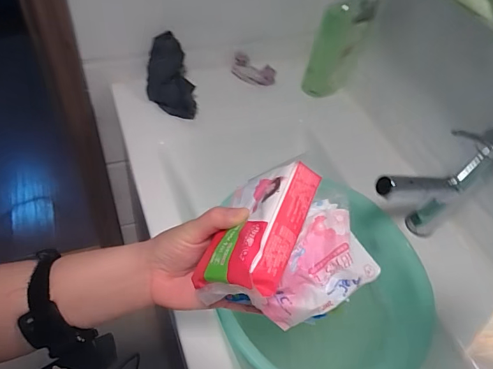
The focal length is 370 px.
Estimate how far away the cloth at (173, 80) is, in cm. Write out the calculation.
Opposite edges: (166, 31), (174, 116)
Physical size ≈ 17.8 cm
Apparent size = √((174 - 166)² + (116 - 31)²) = 85 px
Depth = focal length × physical size / apparent size = 370 × 17.8 / 85 = 77.5 cm
